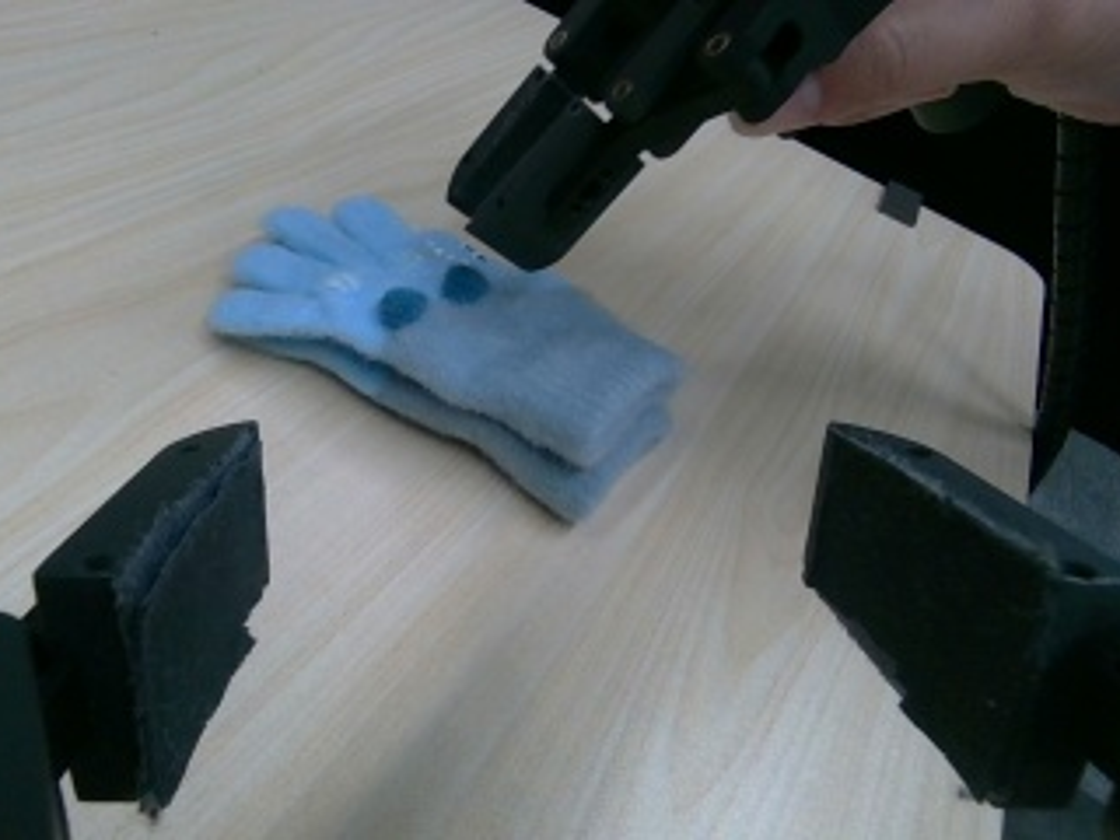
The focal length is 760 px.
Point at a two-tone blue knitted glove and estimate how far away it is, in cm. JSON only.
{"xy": [470, 341], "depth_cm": 20.4}
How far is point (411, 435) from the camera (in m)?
0.212
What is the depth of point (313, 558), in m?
0.178
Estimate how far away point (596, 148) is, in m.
0.173
